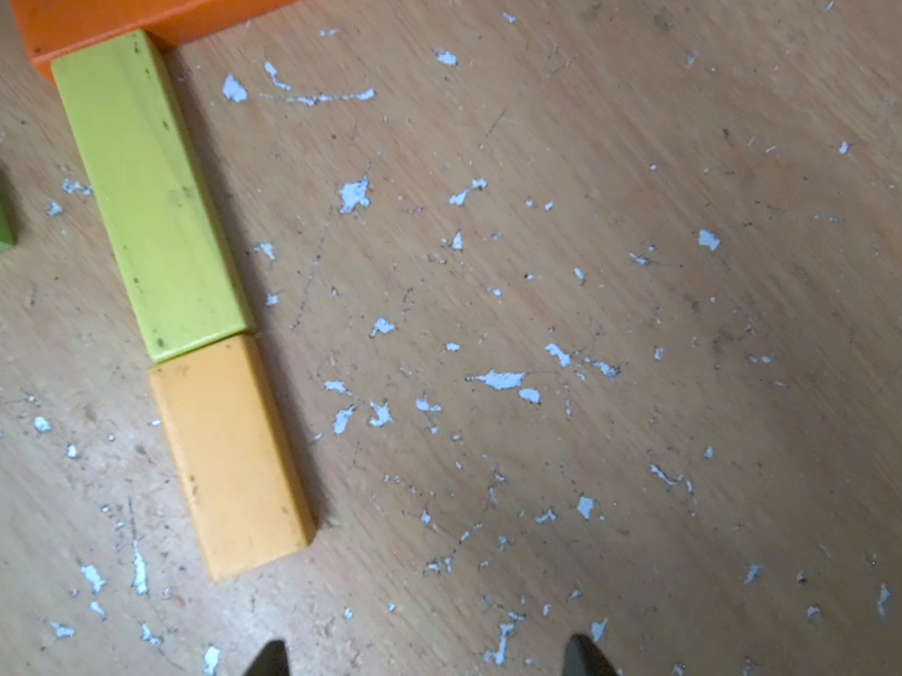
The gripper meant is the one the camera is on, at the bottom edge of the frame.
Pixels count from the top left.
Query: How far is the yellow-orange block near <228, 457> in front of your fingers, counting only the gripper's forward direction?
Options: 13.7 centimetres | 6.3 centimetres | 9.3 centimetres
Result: 6.3 centimetres
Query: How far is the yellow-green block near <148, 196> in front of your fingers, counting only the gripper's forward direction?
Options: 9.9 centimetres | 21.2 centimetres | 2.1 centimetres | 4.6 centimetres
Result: 9.9 centimetres
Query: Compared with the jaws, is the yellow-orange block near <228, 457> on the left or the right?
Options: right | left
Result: left
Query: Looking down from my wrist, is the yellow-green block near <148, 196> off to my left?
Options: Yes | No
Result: Yes
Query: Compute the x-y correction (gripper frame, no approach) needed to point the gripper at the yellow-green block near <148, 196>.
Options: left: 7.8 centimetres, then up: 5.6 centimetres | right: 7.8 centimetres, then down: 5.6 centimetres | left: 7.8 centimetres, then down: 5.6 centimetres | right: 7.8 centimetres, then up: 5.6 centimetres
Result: left: 7.8 centimetres, then up: 5.6 centimetres
